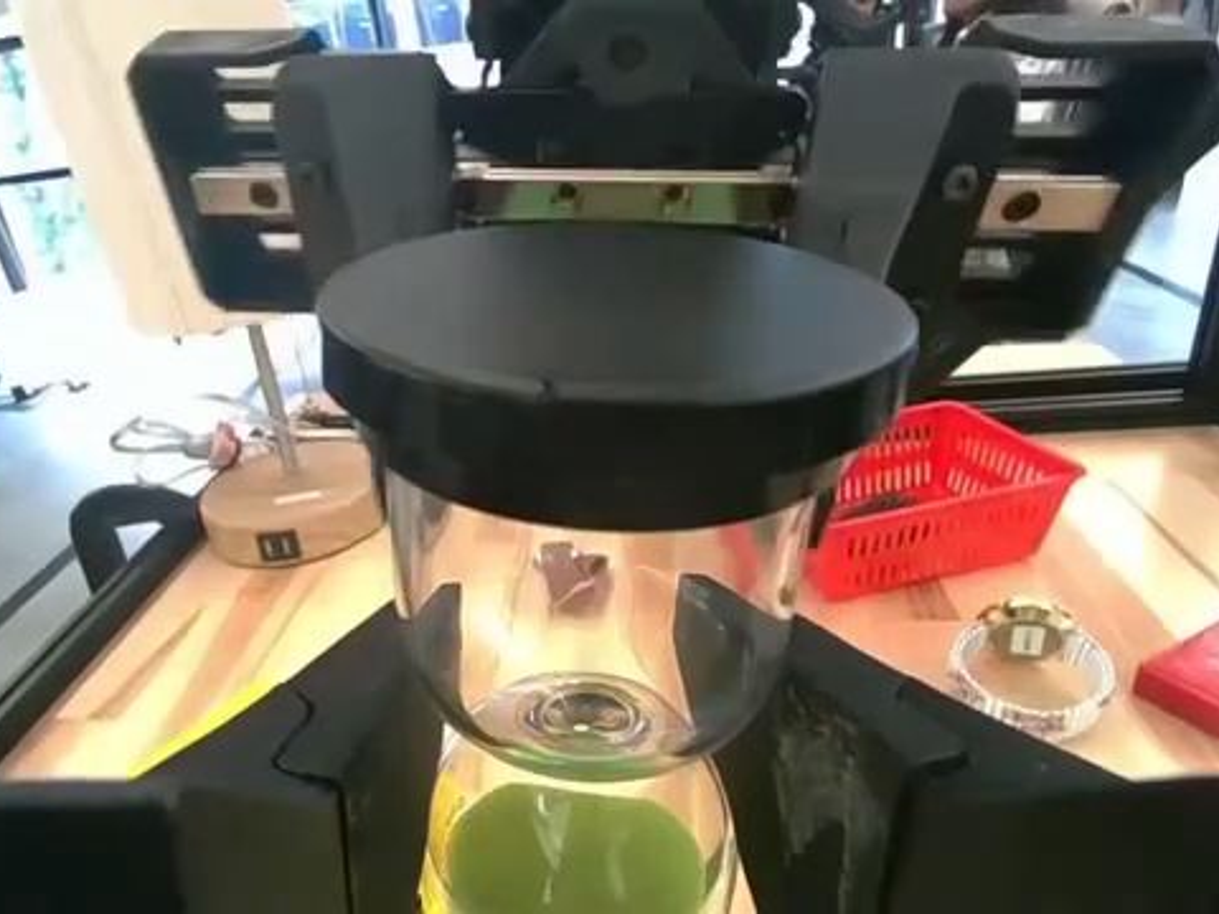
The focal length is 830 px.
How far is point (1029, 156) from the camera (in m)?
0.14
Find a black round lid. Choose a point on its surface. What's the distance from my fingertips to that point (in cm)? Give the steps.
Where the fingertips would meet: at (574, 608), depth ~ 11.0 cm
Black round lid: at (603, 377), depth ~ 5.7 cm
Ahead = object depth - fingertip depth = 5.7 - 11.0 = -5.3 cm
Right of the fingertips ~ -0.3 cm
Down from the fingertips ~ -2.5 cm
Straight-line distance = sqrt(ahead**2 + right**2 + down**2) = sqrt((-5.3)**2 + (-0.3)**2 + (-2.5)**2) = 5.9 cm
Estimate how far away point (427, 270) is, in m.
0.08
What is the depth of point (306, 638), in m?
0.49
